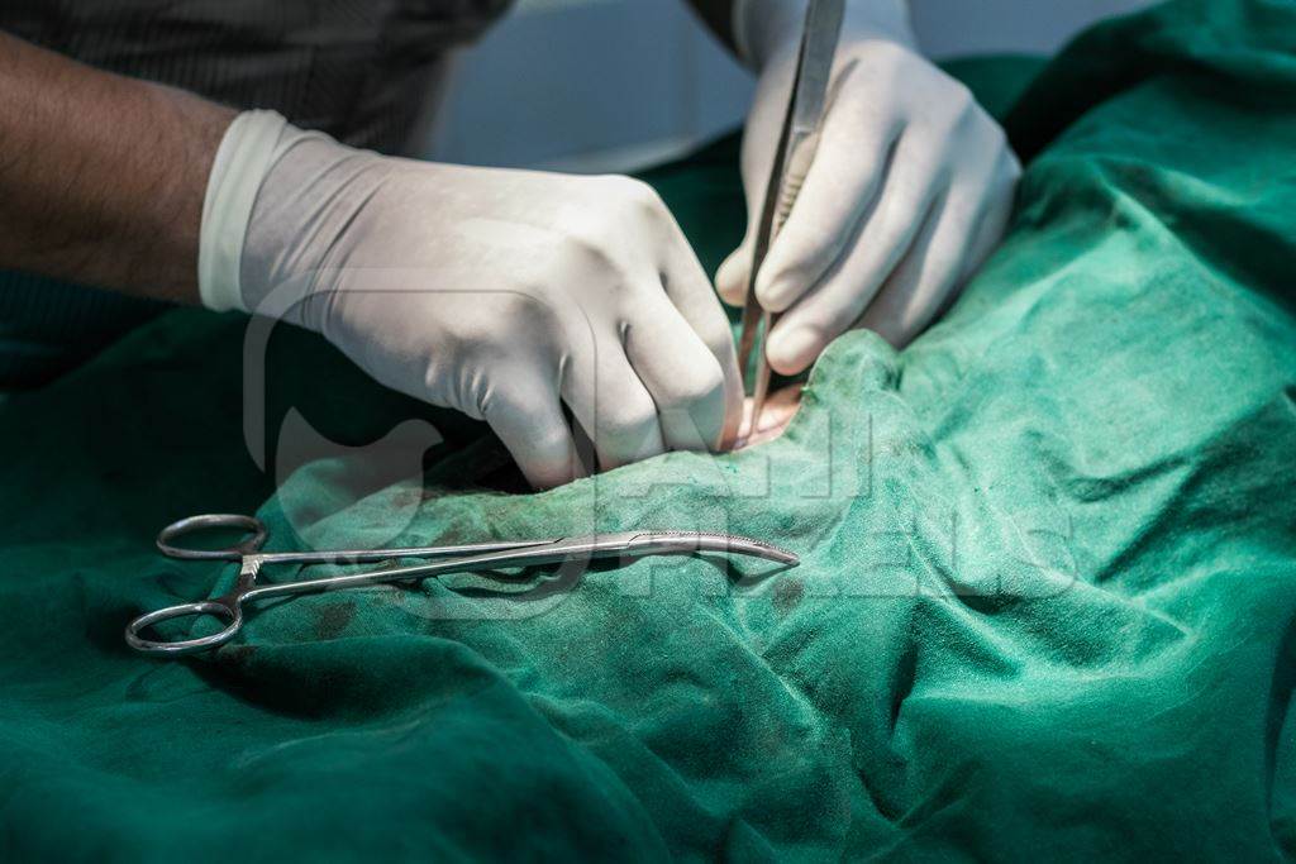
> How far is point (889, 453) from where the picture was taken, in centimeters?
48.7 centimeters
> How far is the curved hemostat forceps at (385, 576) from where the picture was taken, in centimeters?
46.3 centimeters
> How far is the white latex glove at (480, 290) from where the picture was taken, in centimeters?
51.2 centimeters
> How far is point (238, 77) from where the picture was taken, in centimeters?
66.5 centimeters
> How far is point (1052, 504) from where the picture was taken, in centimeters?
49.2 centimeters
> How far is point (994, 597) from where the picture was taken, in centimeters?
46.5 centimeters
